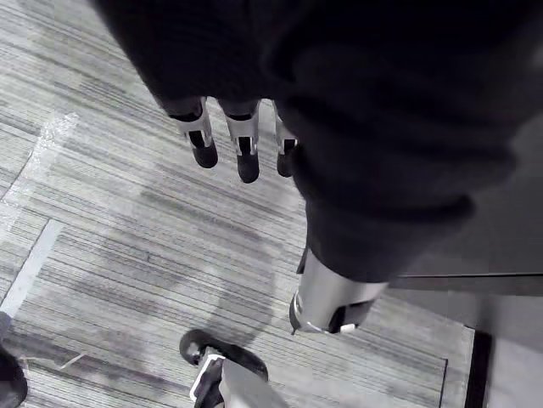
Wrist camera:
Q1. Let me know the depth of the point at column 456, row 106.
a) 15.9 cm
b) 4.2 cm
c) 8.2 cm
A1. b

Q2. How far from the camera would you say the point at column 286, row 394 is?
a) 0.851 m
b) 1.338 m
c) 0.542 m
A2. c

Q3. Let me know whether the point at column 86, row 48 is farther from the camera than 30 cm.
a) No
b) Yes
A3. b

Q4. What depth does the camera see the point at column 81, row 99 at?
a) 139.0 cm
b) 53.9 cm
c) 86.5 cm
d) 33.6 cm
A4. b

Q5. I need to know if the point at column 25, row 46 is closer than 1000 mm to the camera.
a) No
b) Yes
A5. b

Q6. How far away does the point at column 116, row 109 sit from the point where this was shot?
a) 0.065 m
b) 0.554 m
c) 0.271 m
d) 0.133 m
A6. b

